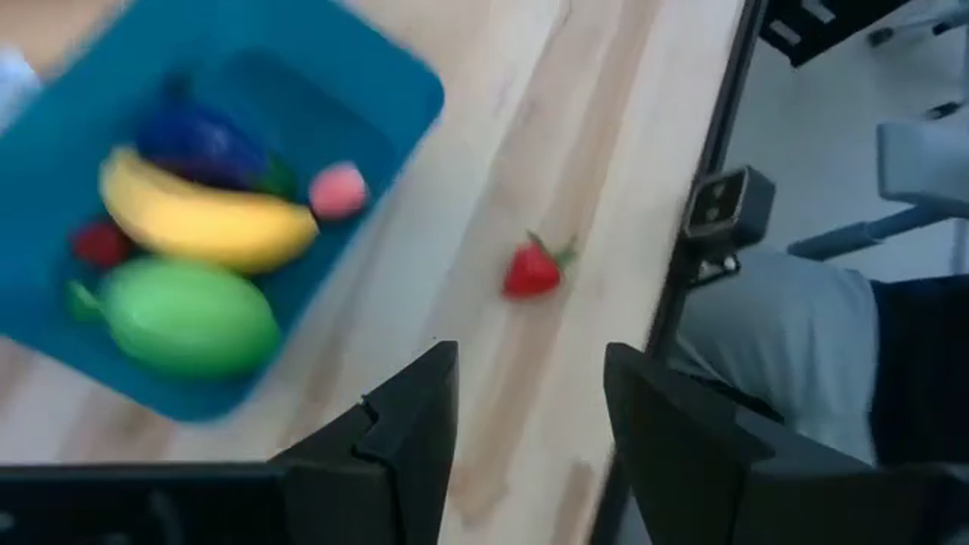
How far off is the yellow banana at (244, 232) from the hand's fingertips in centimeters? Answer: 17.2 centimetres
